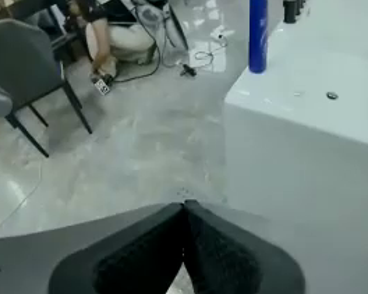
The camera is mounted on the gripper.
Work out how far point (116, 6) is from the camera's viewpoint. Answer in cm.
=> 119.8 centimeters.
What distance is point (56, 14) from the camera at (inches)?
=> 74.9 inches.
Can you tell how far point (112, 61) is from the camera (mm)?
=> 1574 millimeters.
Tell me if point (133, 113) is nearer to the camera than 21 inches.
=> No.
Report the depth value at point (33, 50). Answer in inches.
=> 28.7 inches.
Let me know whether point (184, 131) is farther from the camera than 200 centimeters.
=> No.
